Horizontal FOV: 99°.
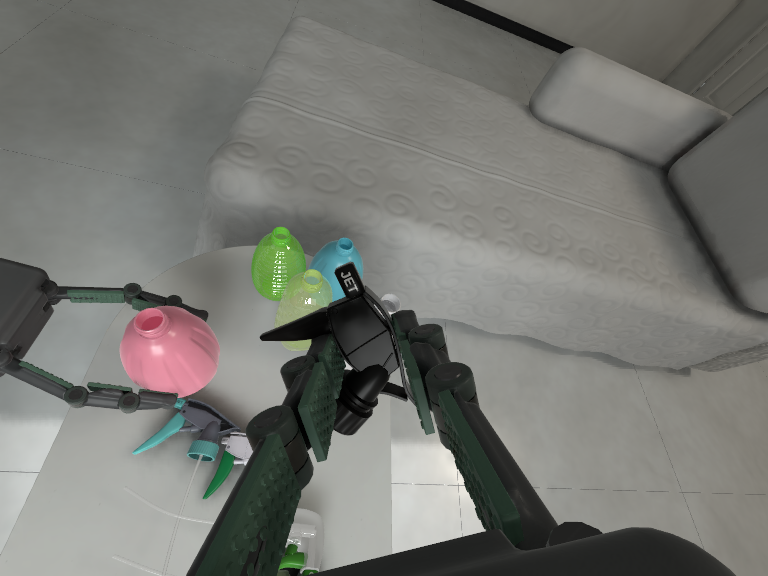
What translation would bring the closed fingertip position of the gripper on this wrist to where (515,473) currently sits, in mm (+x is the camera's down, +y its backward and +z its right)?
(7, 92, 38)

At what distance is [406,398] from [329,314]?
0.065m

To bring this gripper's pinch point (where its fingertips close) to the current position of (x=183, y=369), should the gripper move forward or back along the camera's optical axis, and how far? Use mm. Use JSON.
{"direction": "forward", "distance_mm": 148}

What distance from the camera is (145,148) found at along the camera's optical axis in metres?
1.091

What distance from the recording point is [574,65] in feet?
3.483

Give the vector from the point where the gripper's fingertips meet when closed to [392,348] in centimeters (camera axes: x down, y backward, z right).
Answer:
(-0.2, -1.0, 1.3)

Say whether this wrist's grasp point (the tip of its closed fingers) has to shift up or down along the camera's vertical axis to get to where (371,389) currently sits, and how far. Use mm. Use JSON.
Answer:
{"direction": "down", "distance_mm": 20}

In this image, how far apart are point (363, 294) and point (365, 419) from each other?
0.071 meters

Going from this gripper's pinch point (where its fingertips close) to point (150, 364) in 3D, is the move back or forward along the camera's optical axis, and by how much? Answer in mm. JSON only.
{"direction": "forward", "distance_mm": 125}

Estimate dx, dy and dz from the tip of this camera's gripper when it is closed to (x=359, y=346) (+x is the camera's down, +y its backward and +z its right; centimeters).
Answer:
(-0.3, -0.9, -0.5)

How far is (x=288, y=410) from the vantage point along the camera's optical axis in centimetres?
11.1

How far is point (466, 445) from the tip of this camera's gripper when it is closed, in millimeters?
93

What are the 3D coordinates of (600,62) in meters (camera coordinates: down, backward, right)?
(-0.737, -1.066, 0.708)

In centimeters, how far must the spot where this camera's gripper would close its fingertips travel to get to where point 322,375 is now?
3.2

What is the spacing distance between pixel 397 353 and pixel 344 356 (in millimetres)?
29

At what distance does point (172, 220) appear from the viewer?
99.1 centimetres

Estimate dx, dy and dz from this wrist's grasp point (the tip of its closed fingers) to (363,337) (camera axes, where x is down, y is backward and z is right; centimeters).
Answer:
(-0.8, -0.8, -0.3)

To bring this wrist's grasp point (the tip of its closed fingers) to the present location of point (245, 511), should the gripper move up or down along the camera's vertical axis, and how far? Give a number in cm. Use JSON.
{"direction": "down", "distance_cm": 1.8}

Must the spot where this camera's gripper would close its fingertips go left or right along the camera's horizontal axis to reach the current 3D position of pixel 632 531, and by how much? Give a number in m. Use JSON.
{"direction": "right", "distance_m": 0.037}

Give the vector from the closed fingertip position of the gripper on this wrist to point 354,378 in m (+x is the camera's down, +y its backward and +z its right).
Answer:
(0.015, -0.013, -0.008)
